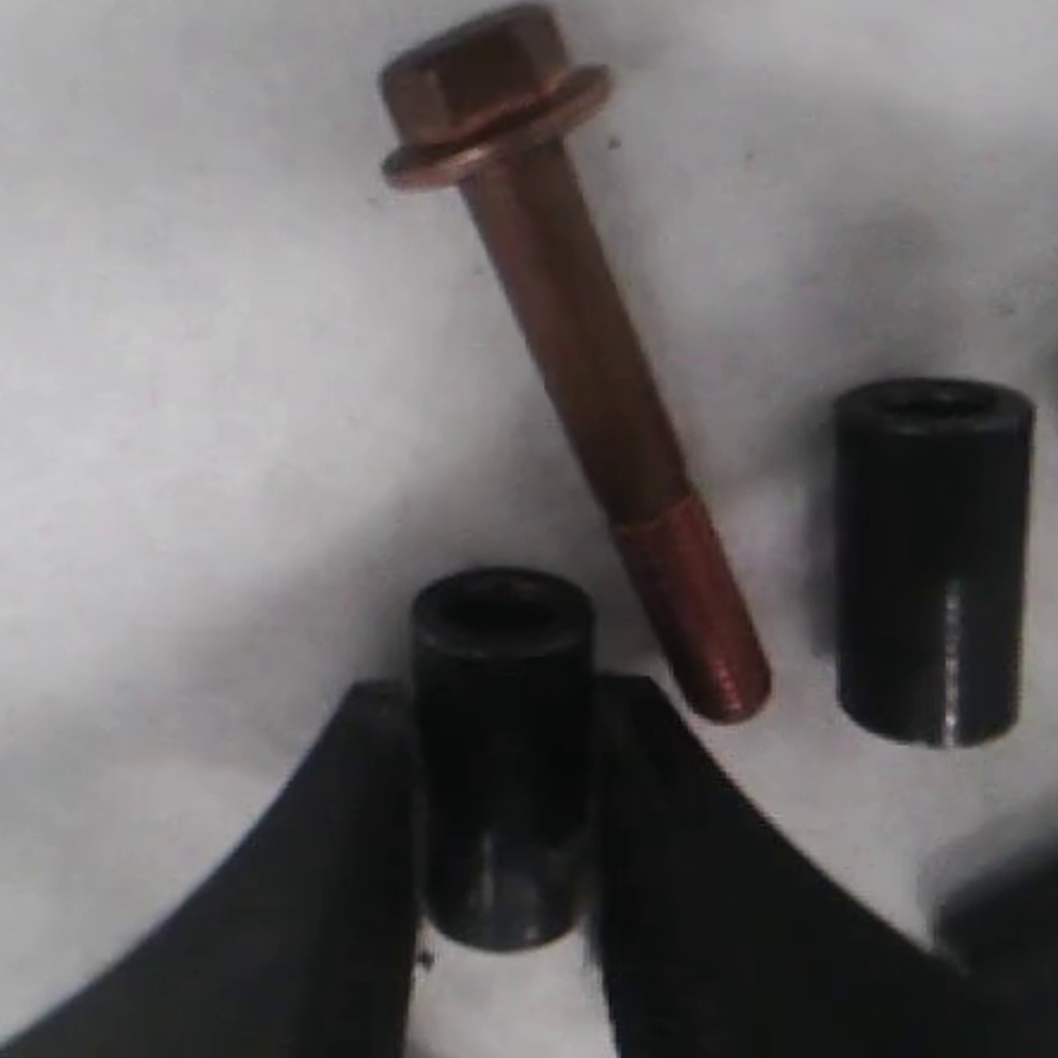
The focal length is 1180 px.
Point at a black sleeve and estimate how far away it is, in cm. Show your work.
Position in the image: (500, 832)
Opposite edges: (503, 567), (503, 951)
Apparent size = 951 - 567 = 384 px
True size: about 3.5 cm
Depth = focal length * true size / apparent size = 1180 * 3.5 / 384 = 10.8 cm
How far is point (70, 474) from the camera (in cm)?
10.8
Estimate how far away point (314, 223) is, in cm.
10.5
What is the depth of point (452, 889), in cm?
10.9
